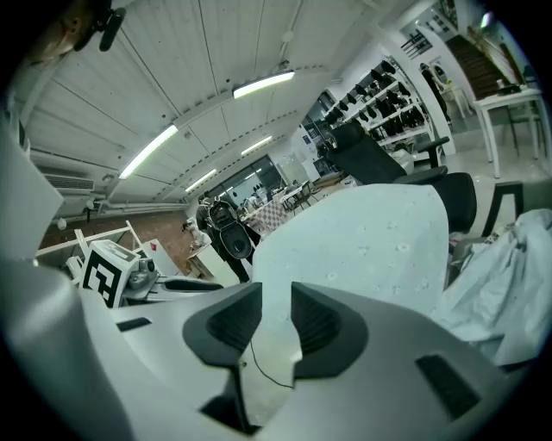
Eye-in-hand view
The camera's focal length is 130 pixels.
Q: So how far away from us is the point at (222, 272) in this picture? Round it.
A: 3.3 m
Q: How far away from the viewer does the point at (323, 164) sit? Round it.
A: 5.3 m
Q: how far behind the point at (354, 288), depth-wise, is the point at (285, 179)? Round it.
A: 4.8 m
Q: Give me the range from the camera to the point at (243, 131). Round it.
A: 3.3 m
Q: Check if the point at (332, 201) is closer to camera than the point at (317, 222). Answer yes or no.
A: no
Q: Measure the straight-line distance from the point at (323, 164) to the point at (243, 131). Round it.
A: 3.6 m
